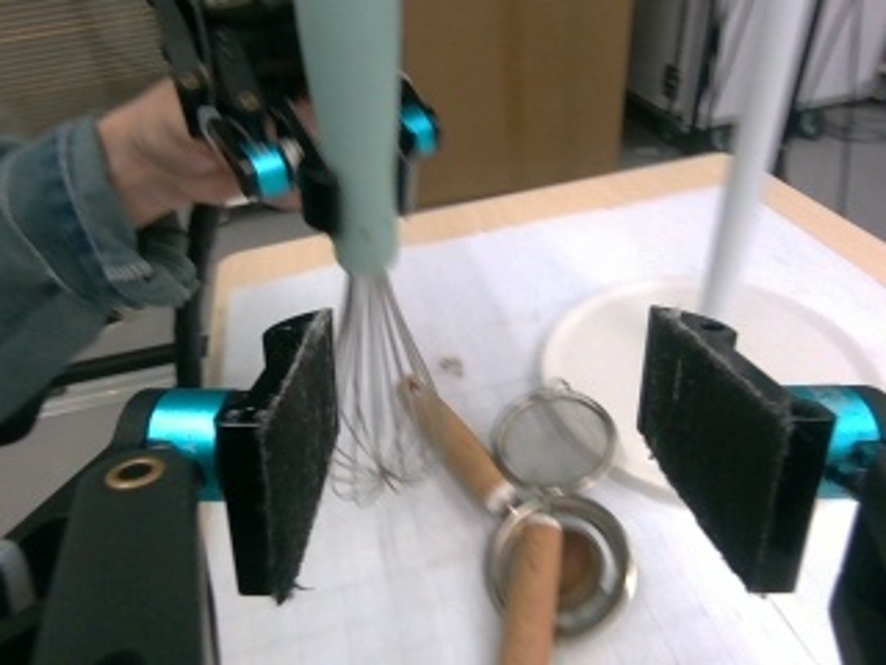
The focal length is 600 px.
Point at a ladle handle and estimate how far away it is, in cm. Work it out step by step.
Pixel: (532, 594)
Edges: (511, 588), (558, 594)
Apparent size = √((558 - 511)² + (594 - 588)²) = 47 px
Actual size ≈ 2.1 cm
Distance from the camera = focal length · actual size / apparent size = 600 · 2.1 / 47 = 26.8 cm
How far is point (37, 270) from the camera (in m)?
0.31
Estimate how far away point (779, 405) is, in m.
0.07
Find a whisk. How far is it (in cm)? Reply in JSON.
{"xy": [350, 120], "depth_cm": 16.5}
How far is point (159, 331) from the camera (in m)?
1.65
